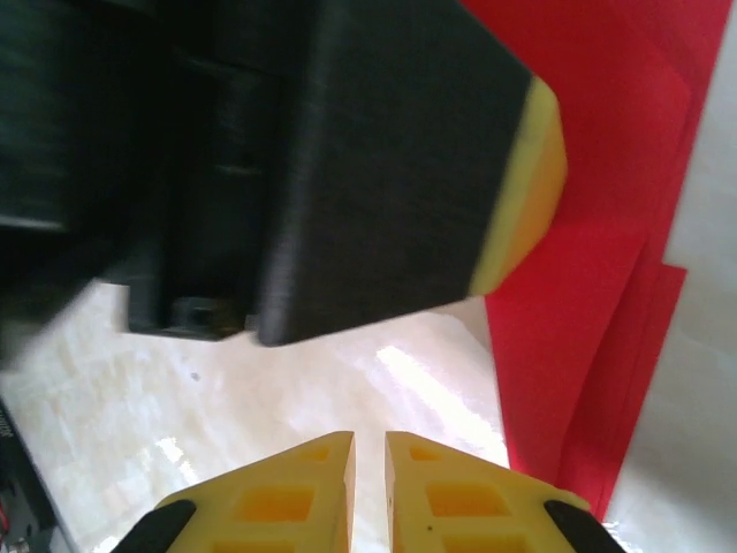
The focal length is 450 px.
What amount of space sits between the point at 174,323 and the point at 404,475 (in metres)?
0.042

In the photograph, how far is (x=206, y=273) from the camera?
6.6 centimetres

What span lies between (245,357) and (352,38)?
140mm

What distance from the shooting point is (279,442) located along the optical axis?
16.2 cm

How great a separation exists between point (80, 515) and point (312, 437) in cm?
20.9

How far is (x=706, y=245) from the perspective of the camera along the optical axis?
0.292 feet

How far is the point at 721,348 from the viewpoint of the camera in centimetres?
8.8

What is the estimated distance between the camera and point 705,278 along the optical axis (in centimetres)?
8.9

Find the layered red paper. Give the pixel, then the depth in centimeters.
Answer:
(576, 346), 10.3 centimeters

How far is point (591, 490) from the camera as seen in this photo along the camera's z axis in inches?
4.07

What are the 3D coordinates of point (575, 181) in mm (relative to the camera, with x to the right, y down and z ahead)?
(46, -22, 101)

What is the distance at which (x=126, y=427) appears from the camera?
227mm

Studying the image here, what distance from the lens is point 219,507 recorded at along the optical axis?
0.062m

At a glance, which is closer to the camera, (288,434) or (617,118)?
(617,118)

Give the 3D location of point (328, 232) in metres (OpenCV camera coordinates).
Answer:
(-0.005, -0.007, 0.061)

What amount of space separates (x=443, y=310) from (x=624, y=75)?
68 mm

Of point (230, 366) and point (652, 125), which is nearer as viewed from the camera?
point (652, 125)

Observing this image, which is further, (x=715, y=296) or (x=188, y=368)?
(x=188, y=368)
